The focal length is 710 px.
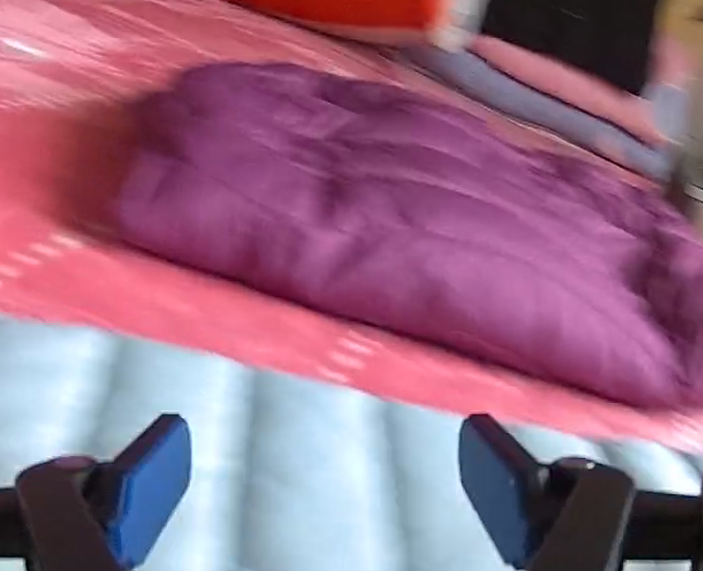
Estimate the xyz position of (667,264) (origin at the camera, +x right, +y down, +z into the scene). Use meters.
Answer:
(0.256, -0.016, 0.535)

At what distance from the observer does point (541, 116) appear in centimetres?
123.8

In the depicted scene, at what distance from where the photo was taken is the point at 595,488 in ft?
0.293

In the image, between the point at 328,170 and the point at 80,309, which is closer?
the point at 80,309

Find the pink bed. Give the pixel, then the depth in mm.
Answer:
(31, 206), 400 mm

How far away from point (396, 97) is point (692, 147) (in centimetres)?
128.8

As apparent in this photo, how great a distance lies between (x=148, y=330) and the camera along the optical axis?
13.81 inches

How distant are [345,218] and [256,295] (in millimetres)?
68

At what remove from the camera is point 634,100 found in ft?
3.940

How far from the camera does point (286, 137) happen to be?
47.0 centimetres

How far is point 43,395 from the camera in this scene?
0.250 metres

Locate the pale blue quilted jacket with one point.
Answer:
(295,485)

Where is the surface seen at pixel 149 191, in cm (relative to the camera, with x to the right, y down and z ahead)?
(-11.4, -5.3, 38.8)

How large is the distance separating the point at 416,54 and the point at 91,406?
3.646 feet

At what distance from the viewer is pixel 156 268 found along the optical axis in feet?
1.302

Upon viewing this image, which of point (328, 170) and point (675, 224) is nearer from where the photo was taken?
point (328, 170)

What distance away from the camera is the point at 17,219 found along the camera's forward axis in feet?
1.261

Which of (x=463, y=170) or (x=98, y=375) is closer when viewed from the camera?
(x=98, y=375)

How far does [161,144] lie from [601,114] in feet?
3.323
